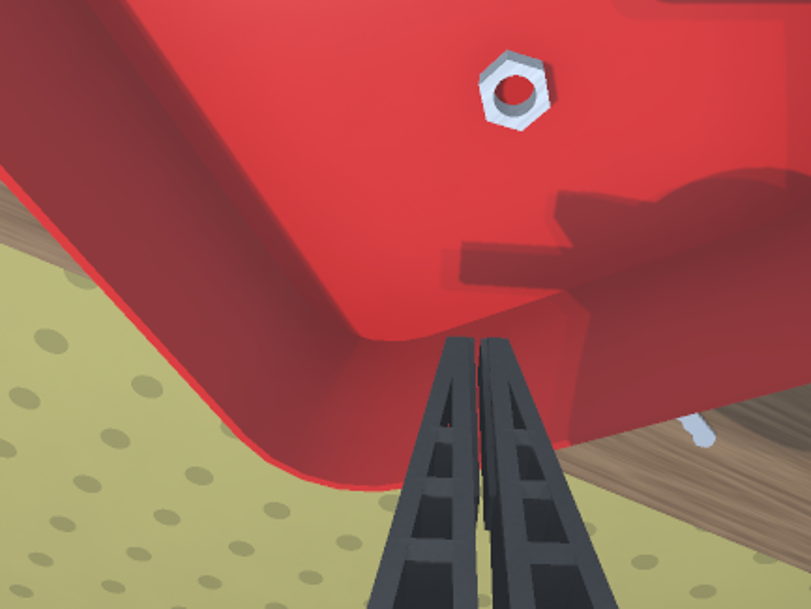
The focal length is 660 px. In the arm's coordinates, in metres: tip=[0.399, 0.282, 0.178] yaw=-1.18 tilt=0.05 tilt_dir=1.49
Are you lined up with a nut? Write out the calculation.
Nut: pixel (521, 109)
Going straight down, the gripper lands at: (480, 157)
Offset right in the picture ~ 0.010 m
Offset up in the picture ~ 0.016 m
Picture right, in the arm's axes = (cos(yaw), sin(yaw)) = (cos(-1.18), sin(-1.18)) = (0.381, -0.925)
Picture up, in the arm's axes = (-sin(yaw), cos(yaw)) = (0.925, 0.381)
Move = offset right * picture right + offset up * picture up = 0.010 * (0.381, -0.925) + 0.016 * (0.925, 0.381) = (0.019, -0.003) m
New position = tip + move = (0.399, 0.282) + (0.019, -0.003) = (0.418, 0.279) m
Length of the move = sqrt(0.019**2 + (-0.003)**2) = 0.019 m
Lined up (within 0.02 m)? 0.019 < 0.02, so yes
